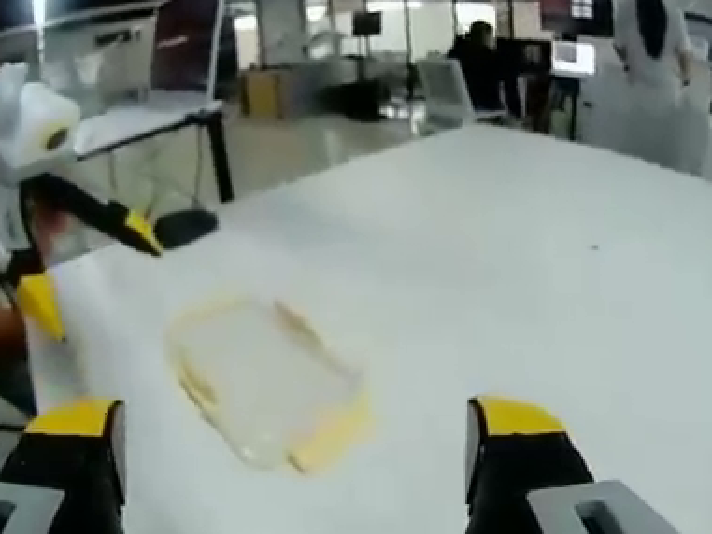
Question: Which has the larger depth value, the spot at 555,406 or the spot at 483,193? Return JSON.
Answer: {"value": "spot at 483,193"}

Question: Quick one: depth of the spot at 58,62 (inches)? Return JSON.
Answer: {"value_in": 141.8}

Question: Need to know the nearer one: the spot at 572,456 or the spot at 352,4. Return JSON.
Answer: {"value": "spot at 572,456"}

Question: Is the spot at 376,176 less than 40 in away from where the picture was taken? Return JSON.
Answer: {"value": true}

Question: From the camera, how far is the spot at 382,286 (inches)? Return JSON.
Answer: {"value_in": 16.1}

